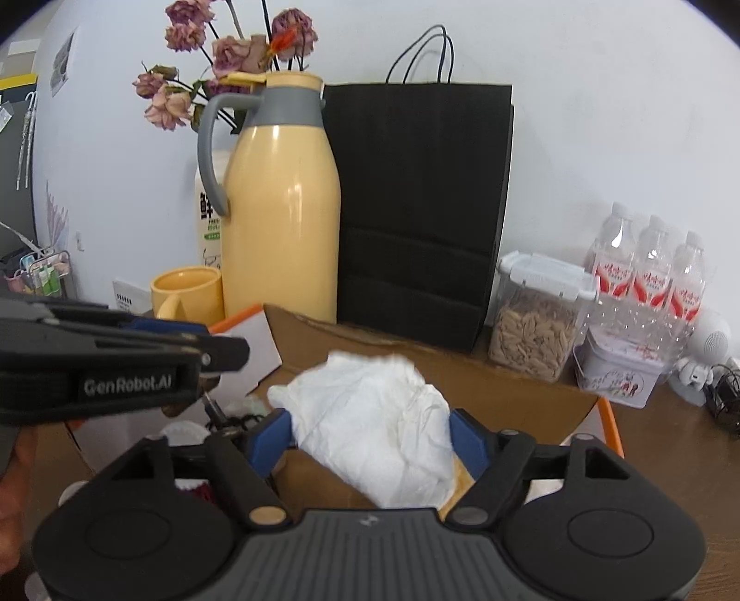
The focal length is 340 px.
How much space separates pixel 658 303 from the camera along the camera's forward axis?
1.108ft

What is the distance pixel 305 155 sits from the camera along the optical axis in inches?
11.96

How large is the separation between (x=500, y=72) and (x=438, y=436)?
0.491 meters

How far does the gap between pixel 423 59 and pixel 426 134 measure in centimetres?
18.1

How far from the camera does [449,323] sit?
41.7cm

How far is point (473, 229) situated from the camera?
1.184 ft

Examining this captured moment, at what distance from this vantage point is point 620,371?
1.052 ft

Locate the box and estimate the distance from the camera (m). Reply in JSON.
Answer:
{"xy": [509, 393], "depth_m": 0.262}

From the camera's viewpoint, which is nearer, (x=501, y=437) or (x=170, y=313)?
(x=501, y=437)

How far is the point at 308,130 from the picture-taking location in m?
0.300

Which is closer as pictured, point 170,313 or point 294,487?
point 294,487

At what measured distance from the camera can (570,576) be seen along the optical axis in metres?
0.036

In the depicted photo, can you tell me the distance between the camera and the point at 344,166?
0.411 metres

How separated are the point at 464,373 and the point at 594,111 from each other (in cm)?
41.0

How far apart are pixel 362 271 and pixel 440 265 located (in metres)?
0.108

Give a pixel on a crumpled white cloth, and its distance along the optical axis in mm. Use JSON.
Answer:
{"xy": [375, 426], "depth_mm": 131}

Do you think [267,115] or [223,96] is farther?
[267,115]

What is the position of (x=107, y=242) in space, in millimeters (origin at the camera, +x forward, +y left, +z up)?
(949, 960, 333)

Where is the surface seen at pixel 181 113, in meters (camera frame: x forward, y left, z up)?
(0.357, 0.268, 0.313)
